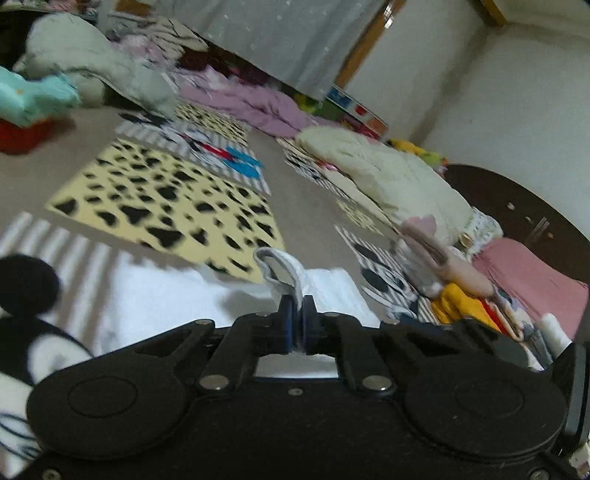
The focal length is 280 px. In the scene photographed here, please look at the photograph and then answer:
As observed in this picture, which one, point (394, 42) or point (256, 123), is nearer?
point (256, 123)

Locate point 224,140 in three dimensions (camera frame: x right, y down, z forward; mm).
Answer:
(-195, -261, 691)

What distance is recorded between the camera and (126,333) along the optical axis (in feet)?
0.525

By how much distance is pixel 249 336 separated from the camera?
8.6 cm

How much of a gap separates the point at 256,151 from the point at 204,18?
0.981 metres

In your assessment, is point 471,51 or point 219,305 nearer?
point 219,305

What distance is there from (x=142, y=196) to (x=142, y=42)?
1.031 m

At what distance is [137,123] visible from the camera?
0.476 m

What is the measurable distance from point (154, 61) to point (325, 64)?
940 mm

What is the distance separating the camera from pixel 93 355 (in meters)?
0.129

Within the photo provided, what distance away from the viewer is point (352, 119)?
1623 millimetres

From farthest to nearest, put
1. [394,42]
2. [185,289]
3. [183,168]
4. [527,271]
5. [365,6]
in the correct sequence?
[394,42], [365,6], [527,271], [183,168], [185,289]

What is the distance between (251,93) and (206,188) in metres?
0.926

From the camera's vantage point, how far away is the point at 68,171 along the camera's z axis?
245 mm

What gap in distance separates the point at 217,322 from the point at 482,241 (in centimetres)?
118.3

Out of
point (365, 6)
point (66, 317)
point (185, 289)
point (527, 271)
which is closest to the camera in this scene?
point (66, 317)

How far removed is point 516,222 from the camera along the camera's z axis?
100.2 cm

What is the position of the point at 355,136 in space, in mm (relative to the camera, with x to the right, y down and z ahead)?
(249, -427, 1091)

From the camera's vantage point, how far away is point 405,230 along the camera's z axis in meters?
0.668

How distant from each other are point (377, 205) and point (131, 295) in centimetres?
86.6

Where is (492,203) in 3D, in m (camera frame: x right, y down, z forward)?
(1.003, -0.174, 1.138)

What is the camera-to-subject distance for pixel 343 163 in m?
1.009

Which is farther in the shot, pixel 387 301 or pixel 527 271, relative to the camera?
pixel 527 271
